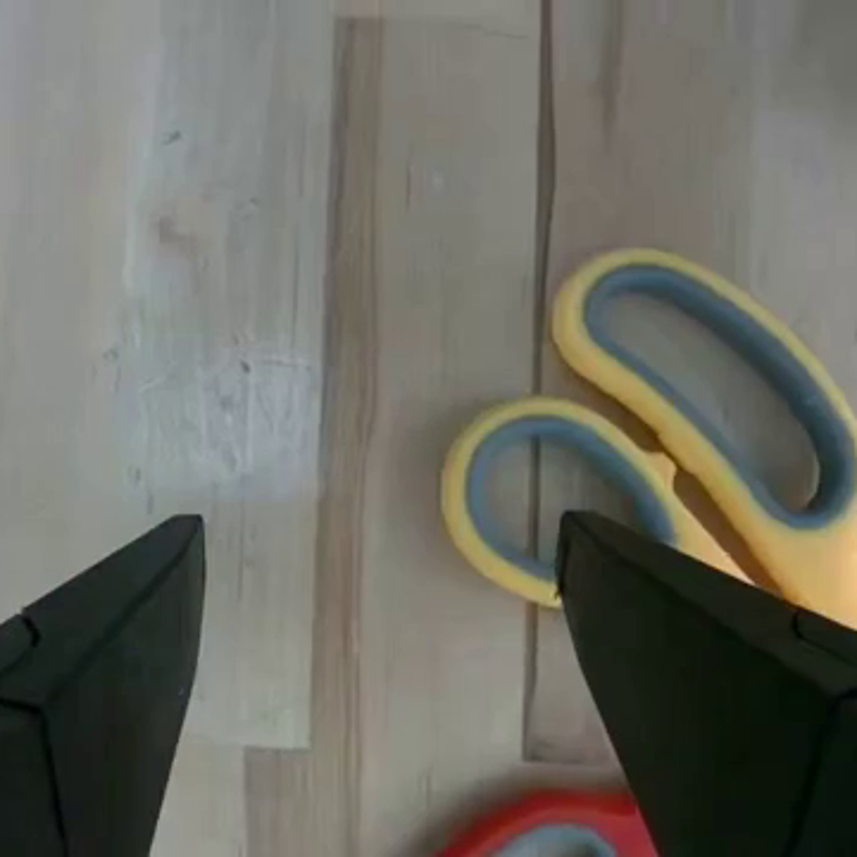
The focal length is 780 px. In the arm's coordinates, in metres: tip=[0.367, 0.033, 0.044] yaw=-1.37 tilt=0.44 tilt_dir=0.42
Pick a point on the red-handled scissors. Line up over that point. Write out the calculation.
Red-handled scissors: at (582, 820)
Spot straight below the gripper: (401, 533)
Gap right in the image ≈ 0.034 m
Gap up in the image ≈ -0.055 m
Image right, in the arm's axes = (cos(yaw), sin(yaw)) = (cos(-1.37), sin(-1.37)) = (0.199, -0.980)
Image up, in the arm's axes = (-sin(yaw), cos(yaw)) = (0.980, 0.199)
Move = gap right * image right + gap up * image up = 0.034 * (0.199, -0.980) + (-0.055) * (0.980, 0.199) = (-0.047, -0.044) m
Goal = tip + move = (0.367, 0.033) + (-0.047, -0.044) = (0.320, -0.011) m
Length of the move = sqrt((-0.047)^2 + (-0.044)^2) = 0.064 m
Lined up already (within 0.02 m)? 0.064 >= 0.02, so no
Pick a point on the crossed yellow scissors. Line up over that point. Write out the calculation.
Crossed yellow scissors: at (803, 539)
Spot straight below the gripper: (401, 533)
Gap right in the image ≈ 0.076 m
Gap up in the image ≈ 0.000 m
Image right, in the arm's axes = (cos(yaw), sin(yaw)) = (cos(-1.37), sin(-1.37)) = (0.199, -0.980)
Image up, in the arm's axes = (-sin(yaw), cos(yaw)) = (0.980, 0.199)
Move = gap right * image right + gap up * image up = 0.076 * (0.199, -0.980) + 0.000 * (0.980, 0.199) = (0.015, -0.074) m
Goal = tip + move = (0.367, 0.033) + (0.015, -0.074) = (0.382, -0.041) m
Length of the move = sqrt(0.015^2 + (-0.074)^2) = 0.076 m
Lined up already (within 0.02 m)? 0.076 >= 0.02, so no
